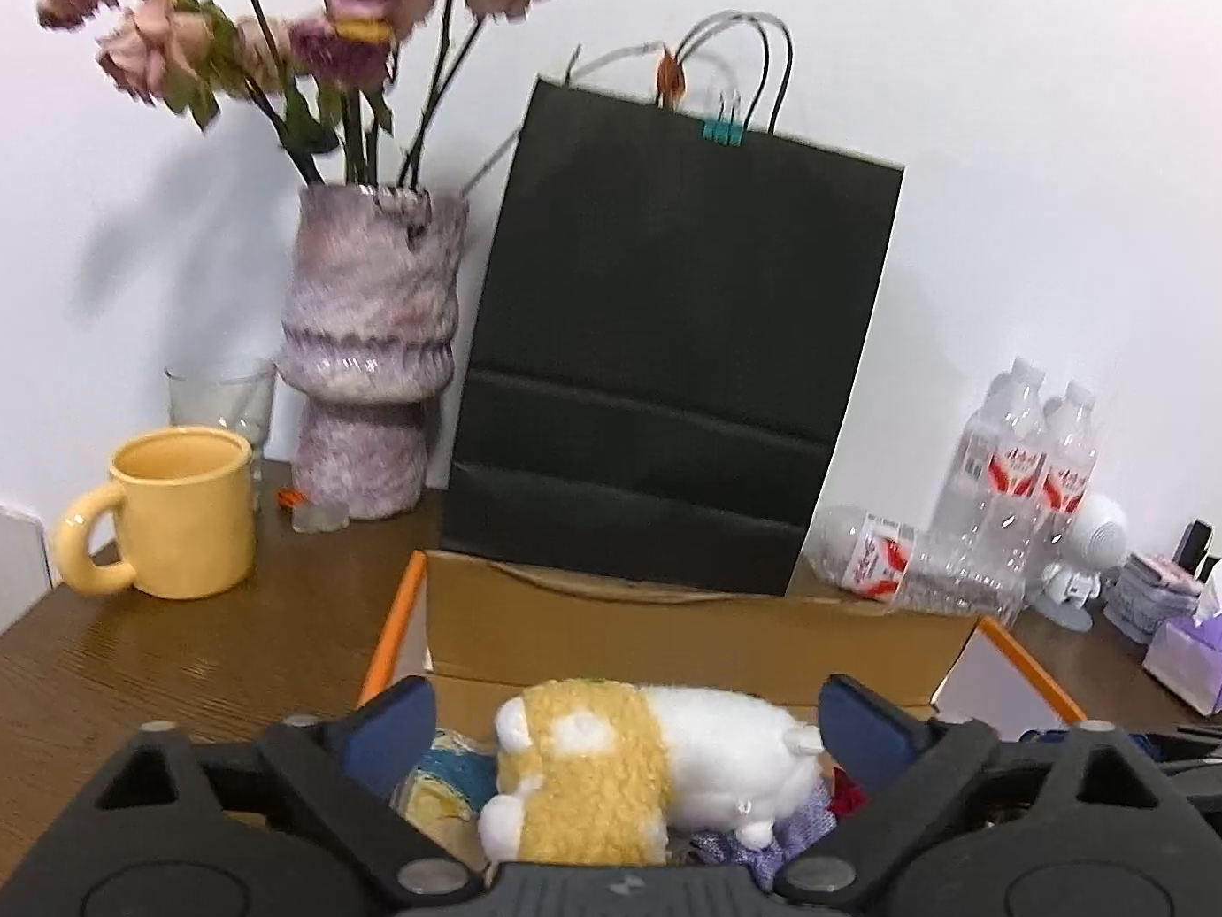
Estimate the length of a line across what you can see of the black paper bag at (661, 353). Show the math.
True size ≈ 25.0 cm
Endpoints: (478, 310), (847, 397)
Size in pixels = √((847 - 478)² + (397 - 310)²) = 379 px
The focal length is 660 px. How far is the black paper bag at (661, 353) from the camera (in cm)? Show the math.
Distance = focal length × true size / size in pixels = 660 × 25.0 / 379 = 43.5 cm
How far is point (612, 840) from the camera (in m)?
0.178
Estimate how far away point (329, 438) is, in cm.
44.1
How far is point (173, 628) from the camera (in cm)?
30.6
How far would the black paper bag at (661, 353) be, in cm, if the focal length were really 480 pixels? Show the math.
Distance = focal length × true size / size in pixels = 480 × 25.0 / 379 = 31.7 cm
